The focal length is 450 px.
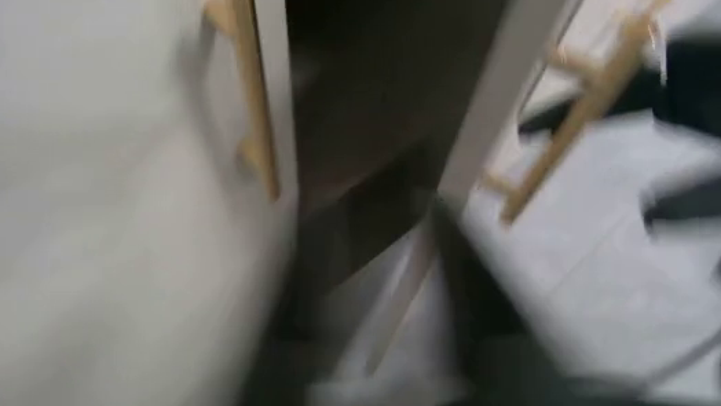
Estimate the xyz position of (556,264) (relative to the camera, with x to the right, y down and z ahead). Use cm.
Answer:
(39.7, 12.7, 91.2)

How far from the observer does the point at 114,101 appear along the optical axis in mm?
187

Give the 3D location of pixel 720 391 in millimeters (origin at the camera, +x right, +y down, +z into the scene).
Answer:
(657, 345, 810)

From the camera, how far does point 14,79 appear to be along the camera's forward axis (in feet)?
0.484

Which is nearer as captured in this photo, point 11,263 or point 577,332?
point 11,263

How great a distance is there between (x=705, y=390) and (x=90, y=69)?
1.049m

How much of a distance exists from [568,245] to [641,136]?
0.465m

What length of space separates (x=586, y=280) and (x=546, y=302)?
108mm

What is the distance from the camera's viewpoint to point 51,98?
16.3 centimetres

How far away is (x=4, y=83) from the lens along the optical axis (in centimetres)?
14.6

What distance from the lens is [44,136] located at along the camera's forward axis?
169 millimetres

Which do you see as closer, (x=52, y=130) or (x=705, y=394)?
(x=52, y=130)

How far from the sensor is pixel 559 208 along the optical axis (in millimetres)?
1020

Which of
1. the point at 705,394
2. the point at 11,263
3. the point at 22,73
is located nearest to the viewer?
the point at 22,73

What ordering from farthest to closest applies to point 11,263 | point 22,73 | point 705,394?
point 705,394
point 11,263
point 22,73

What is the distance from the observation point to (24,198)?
179 millimetres

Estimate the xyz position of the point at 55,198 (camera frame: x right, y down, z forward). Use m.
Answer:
(-0.136, -0.002, 0.192)

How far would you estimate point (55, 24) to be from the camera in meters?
0.148

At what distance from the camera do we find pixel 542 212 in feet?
3.281

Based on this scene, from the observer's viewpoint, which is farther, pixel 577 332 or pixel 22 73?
pixel 577 332

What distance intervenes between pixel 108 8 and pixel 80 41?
0.051 feet

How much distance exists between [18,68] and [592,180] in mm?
1157
